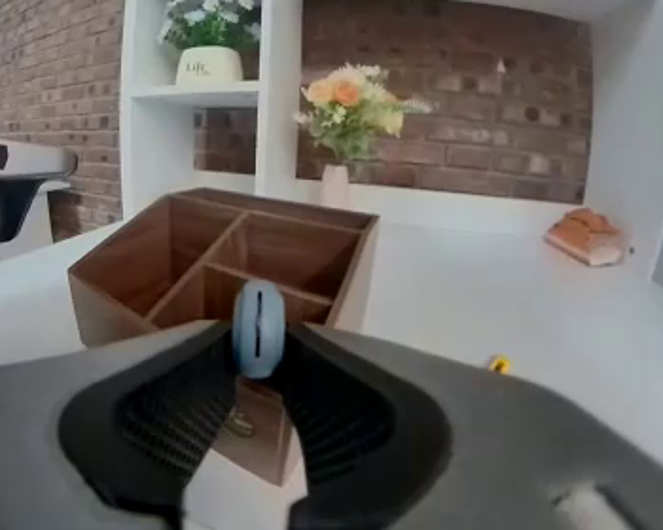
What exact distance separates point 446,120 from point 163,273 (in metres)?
0.665

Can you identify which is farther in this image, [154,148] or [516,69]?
[516,69]

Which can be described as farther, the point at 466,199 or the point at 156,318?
the point at 466,199

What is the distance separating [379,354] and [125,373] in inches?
2.87

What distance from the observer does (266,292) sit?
10.6 centimetres

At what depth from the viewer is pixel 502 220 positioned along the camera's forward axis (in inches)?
23.99

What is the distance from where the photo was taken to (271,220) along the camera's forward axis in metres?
0.209

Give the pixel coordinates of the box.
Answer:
(224, 260)

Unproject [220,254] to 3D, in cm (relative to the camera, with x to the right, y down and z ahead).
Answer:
(-7.6, -0.5, 19.1)

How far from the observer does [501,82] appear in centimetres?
56.6

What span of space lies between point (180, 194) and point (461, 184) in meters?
0.645

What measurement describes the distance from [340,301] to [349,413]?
0.073 meters

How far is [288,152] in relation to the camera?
51.9cm

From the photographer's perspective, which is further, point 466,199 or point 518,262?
point 466,199

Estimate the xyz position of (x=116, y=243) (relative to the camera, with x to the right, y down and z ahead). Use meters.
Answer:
(-0.172, -0.008, 0.192)

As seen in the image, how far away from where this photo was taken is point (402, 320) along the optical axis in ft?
1.045

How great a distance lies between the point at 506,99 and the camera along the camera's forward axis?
0.582 metres

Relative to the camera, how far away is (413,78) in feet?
1.893
